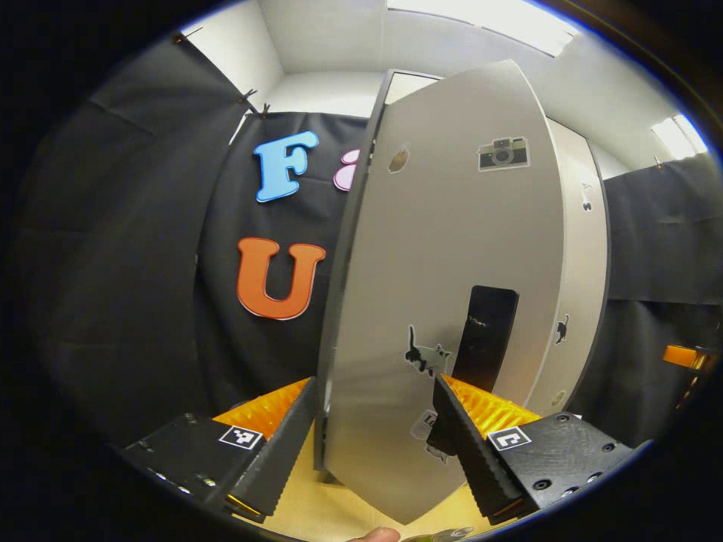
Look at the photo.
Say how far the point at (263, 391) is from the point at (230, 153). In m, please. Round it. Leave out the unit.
1.10
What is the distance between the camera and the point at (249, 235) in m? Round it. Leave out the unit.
0.81
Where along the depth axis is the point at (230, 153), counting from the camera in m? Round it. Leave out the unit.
0.77
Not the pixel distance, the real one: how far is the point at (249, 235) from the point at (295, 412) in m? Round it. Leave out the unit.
0.84
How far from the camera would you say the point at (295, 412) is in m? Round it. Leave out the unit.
0.10
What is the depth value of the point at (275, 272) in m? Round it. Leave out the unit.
0.82
